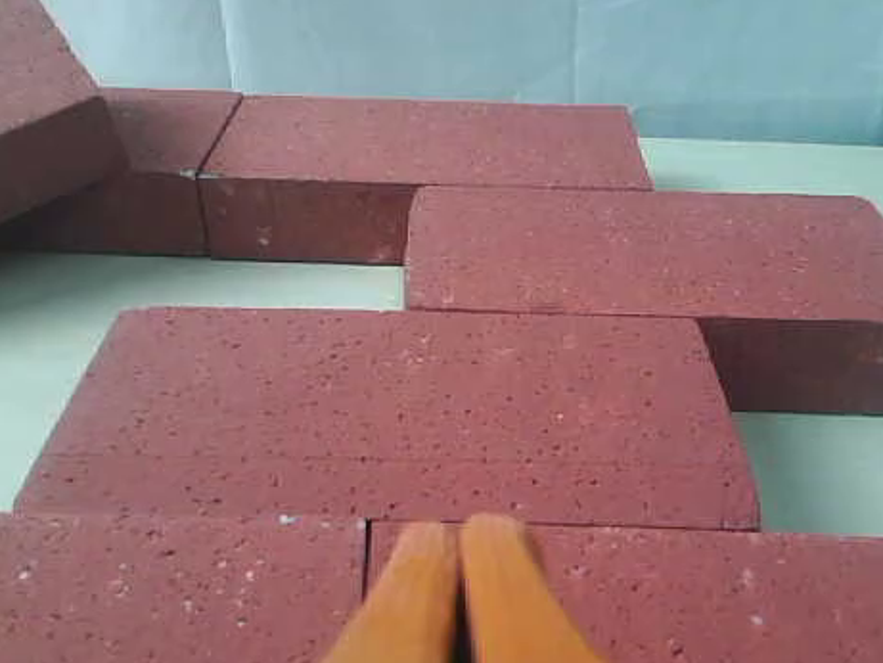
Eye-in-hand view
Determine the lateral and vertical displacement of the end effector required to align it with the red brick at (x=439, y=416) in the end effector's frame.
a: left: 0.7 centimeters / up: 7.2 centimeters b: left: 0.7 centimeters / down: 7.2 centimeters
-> b
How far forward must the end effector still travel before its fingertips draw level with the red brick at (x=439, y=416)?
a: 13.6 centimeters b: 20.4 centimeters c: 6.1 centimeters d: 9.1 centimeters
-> b
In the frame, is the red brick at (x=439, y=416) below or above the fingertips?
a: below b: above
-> b
